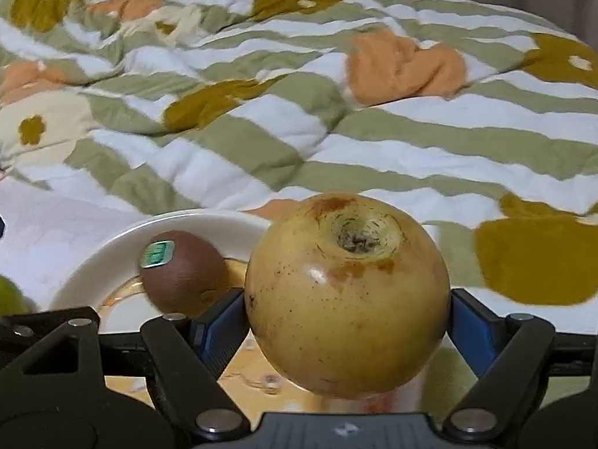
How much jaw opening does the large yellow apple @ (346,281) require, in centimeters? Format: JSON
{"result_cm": 5.9}
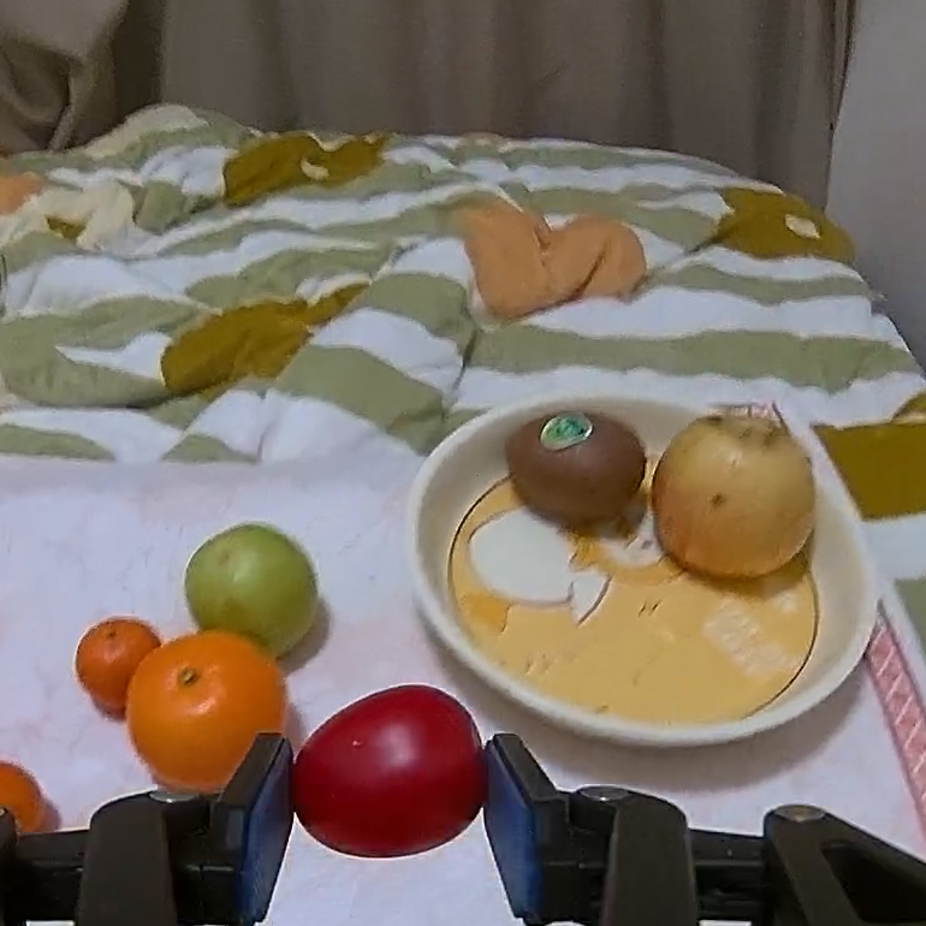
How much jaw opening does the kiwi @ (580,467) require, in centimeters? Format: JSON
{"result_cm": 6.1}
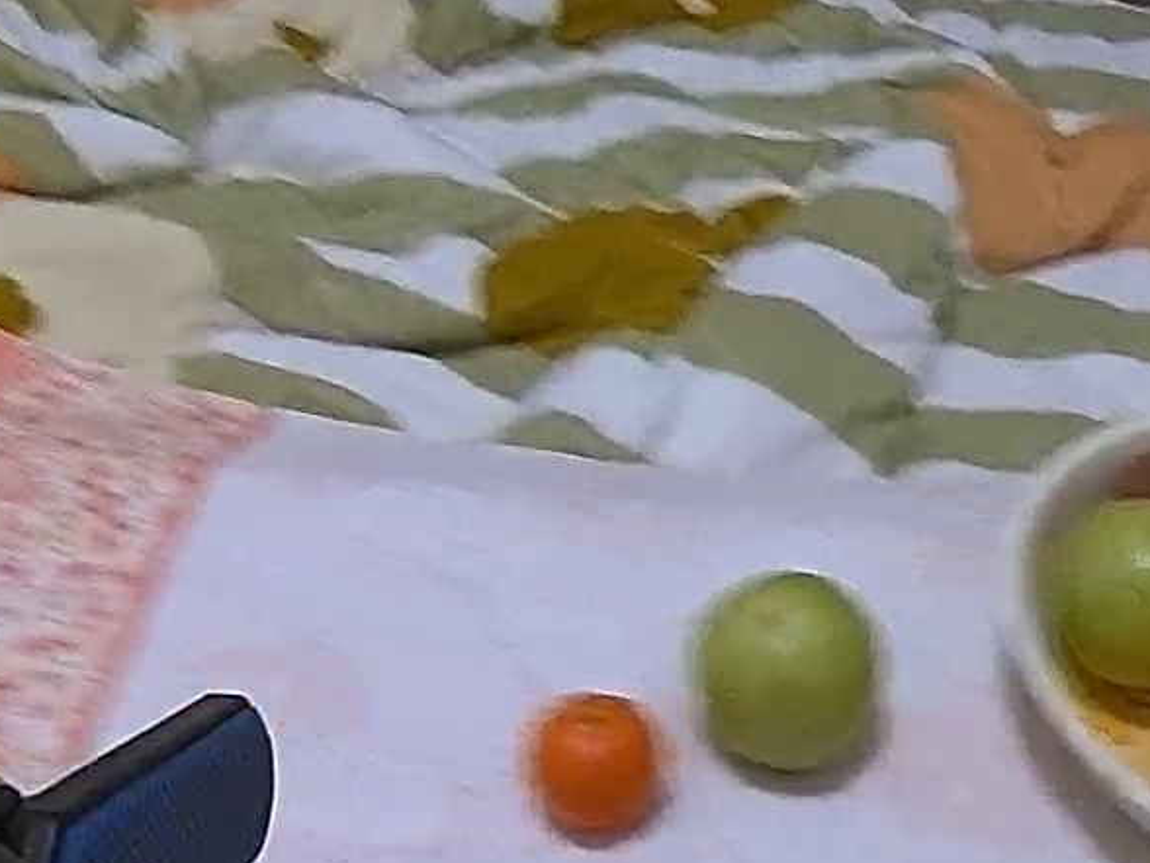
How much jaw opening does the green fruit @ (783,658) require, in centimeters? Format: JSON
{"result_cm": 4.8}
